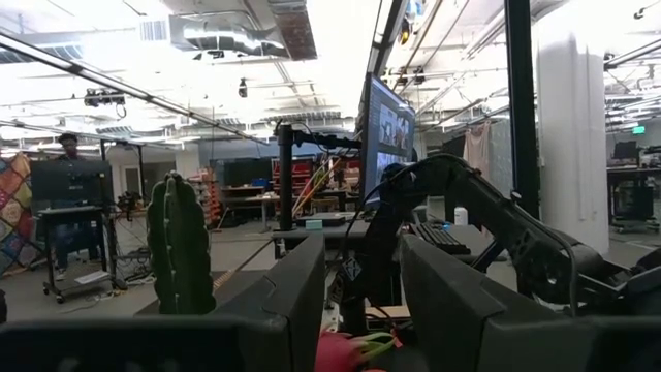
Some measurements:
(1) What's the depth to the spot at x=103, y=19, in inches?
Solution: Close to 130.3 in.
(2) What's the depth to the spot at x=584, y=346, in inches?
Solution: Close to 1.5 in.
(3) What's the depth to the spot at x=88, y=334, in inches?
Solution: Close to 1.4 in.
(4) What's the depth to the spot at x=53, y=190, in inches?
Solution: Close to 134.4 in.
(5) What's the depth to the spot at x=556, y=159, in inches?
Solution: Close to 138.6 in.
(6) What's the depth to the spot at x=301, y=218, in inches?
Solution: Close to 51.6 in.
